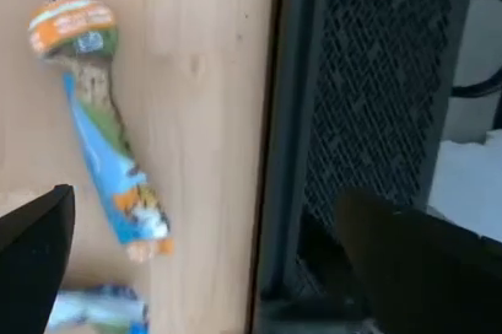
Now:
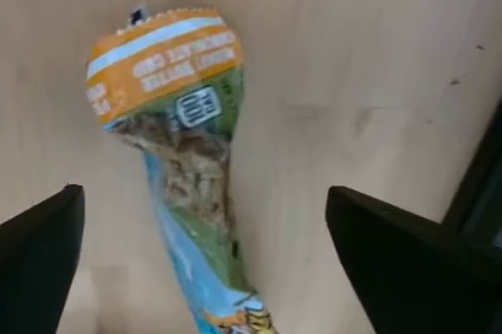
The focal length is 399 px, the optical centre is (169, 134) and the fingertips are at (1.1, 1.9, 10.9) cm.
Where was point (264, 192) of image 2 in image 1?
[144, 117]
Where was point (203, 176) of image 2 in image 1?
[96, 79]
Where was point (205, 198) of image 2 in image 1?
[98, 93]
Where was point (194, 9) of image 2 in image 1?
out of view
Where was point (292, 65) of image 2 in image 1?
[148, 30]
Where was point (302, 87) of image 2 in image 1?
[156, 44]
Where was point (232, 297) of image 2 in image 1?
[123, 165]
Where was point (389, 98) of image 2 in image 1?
[207, 48]
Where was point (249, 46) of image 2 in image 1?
[121, 19]
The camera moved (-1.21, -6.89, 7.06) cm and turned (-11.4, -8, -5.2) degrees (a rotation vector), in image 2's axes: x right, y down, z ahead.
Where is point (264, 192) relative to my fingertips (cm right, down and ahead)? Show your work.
In image 1: (144, 117)
Lens distortion: small
Corrected for the turn = (144, 117) rotated by (11.4, 8, 5.2) degrees = (205, 36)
Disparity in y = 36 - 192 = -156 px
Pixels from centre = 36 - 134 = -98 px
Depth = (focal length × move down - pixels from centre × move ahead) / disparity = (399 × (-6.89) - (-98) × 7.06) / (-156) = (-2749.11 - (-691.88)) / (-156) = -2057.23 / (-156) = 13.2 cm
Right of the camera = (x - centre x) × depth / focal length = (264 - 169) × 13.2 / 399 = 3.1 cm
Down from the camera = (y - centre y) × depth / focal length = (192 - 134) × 13.2 / 399 = 1.9 cm
Offset = (right, down, depth) - fingertips = (3.1, 1.9, 13.2) - (1.1, 1.9, 10.9) = (2.0, 0.0, 2.3) cm
Between the fingers? no
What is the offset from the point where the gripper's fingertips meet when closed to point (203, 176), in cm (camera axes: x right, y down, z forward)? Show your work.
In image 1: (96, 79)
Lens distortion: small
Corrected for the turn = (96, 79) rotated by (11.4, 8, 5.2) degrees = (160, -8)
Disparity in y = -8 - 176 = -184 px
Pixels from centre = -8 - 134 = -142 px
Depth = (focal length × move down - pixels from centre × move ahead) / disparity = (399 × (-6.89) - (-142) × 7.06) / (-184) = (-2749.11 - (-1002.52)) / (-184) = -1746.59 / (-184) = 9.5 cm
Right of the camera = (x - centre x) × depth / focal length = (203 - 169) × 9.5 / 399 = 0.8 cm
Down from the camera = (y - centre y) × depth / focal length = (176 - 134) × 9.5 / 399 = 1.0 cm
Offset = (right, down, depth) - fingertips = (0.8, 1.0, 9.5) - (1.1, 1.9, 10.9) = (-0.3, -0.9, -1.4) cm
Between the fingers? maybe
